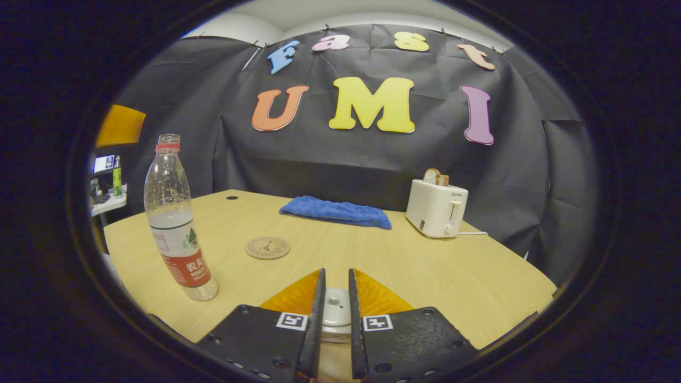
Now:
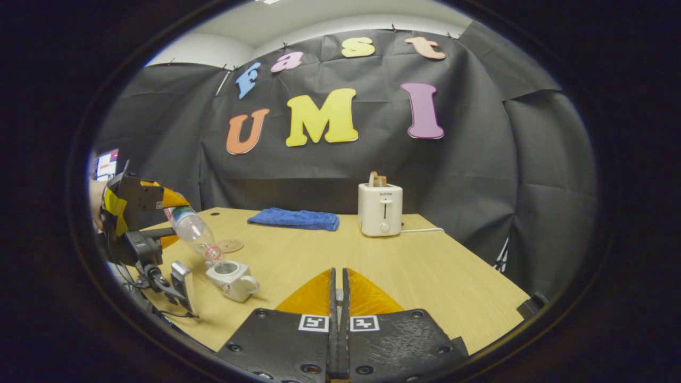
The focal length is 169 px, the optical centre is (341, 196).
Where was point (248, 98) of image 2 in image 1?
[282, 74]
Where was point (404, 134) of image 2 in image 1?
[460, 135]
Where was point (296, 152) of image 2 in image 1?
[340, 136]
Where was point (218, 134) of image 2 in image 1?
[243, 108]
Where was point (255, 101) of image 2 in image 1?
[291, 78]
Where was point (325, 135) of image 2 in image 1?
[377, 122]
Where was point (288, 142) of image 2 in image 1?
[332, 124]
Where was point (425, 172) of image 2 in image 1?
[473, 176]
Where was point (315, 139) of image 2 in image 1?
[365, 125]
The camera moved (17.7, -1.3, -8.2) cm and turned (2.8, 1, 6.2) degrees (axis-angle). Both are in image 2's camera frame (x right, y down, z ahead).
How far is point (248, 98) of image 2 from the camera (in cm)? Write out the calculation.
Same point in image 1: (282, 74)
Lens distortion: too large to triangulate
Depth: about 81.9 cm
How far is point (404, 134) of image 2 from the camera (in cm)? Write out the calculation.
Same point in image 1: (460, 135)
Lens distortion: too large to triangulate
Depth: about 61.4 cm
